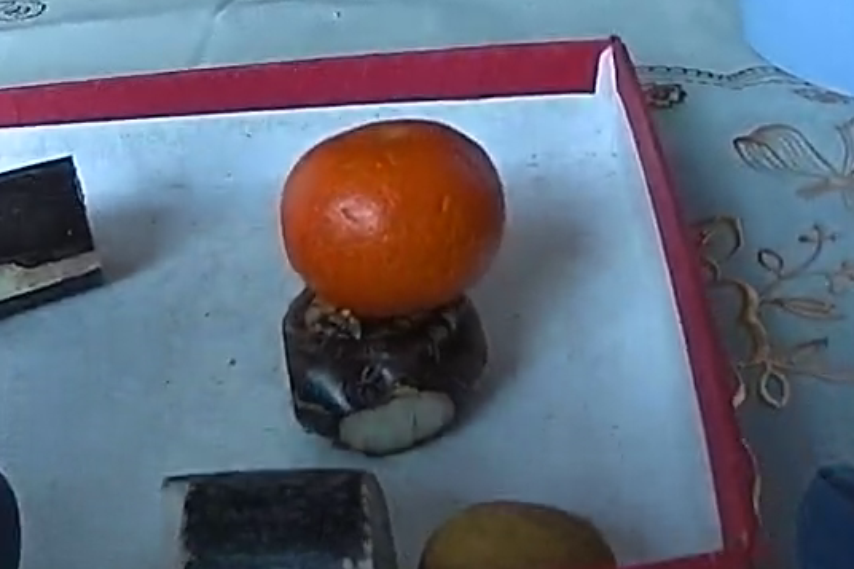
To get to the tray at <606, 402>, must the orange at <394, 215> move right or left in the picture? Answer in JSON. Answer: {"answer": "right"}
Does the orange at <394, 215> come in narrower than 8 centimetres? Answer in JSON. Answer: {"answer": true}
